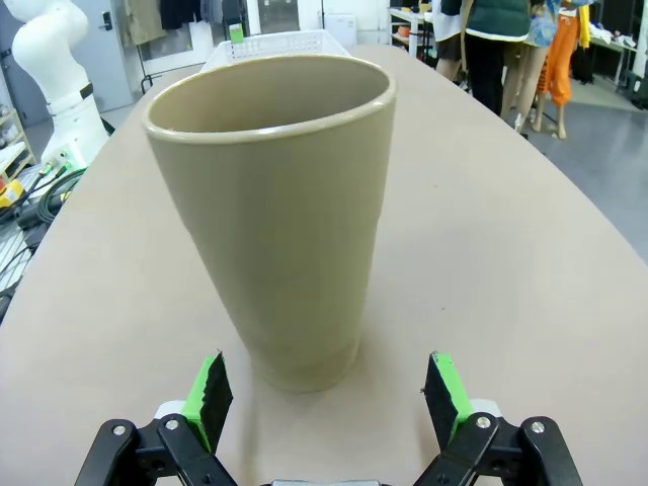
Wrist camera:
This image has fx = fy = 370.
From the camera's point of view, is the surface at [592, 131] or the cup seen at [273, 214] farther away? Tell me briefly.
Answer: Probably the surface at [592, 131].
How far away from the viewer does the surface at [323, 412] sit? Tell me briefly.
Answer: 18.8cm, roughly.
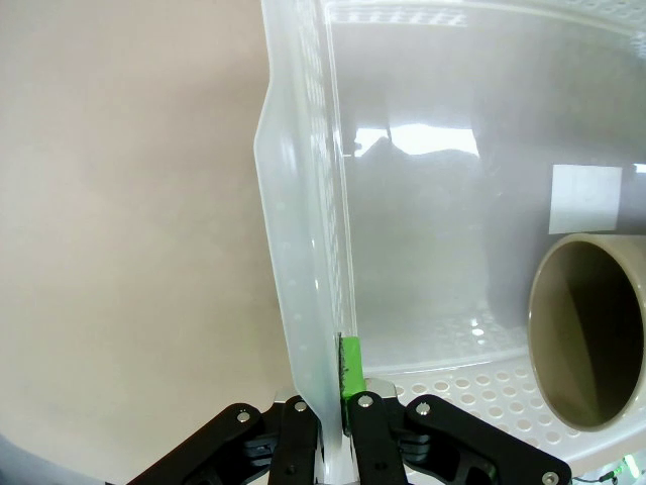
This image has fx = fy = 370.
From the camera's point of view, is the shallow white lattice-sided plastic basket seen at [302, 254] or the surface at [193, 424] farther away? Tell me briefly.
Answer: Probably the surface at [193, 424].
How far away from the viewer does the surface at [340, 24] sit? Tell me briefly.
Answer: 13.5cm, roughly.
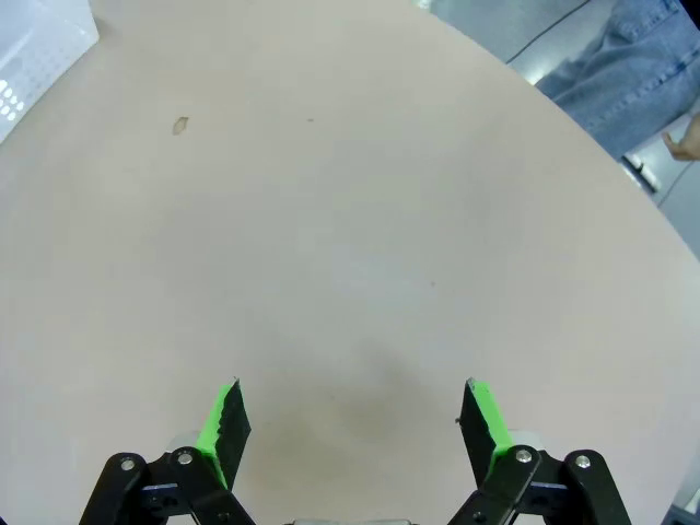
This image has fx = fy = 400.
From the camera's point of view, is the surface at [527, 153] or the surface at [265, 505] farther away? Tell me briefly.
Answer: Probably the surface at [527, 153].
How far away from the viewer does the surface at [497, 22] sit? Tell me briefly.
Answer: 142.6cm, roughly.
